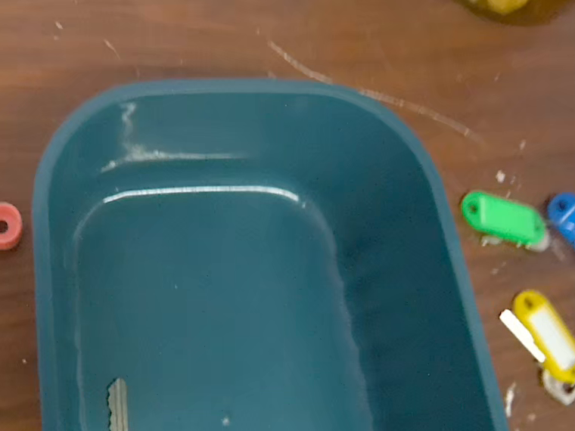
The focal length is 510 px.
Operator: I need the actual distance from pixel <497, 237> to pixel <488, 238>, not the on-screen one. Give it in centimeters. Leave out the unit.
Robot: 0.6
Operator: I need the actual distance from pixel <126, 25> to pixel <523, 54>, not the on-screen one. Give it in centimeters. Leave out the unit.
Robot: 26.3
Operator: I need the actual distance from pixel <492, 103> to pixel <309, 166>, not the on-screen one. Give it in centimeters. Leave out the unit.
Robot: 16.8
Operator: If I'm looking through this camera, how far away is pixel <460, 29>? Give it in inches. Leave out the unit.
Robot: 15.6
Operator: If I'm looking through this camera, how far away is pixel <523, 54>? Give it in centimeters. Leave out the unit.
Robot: 41.2
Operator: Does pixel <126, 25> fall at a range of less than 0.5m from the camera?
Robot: yes
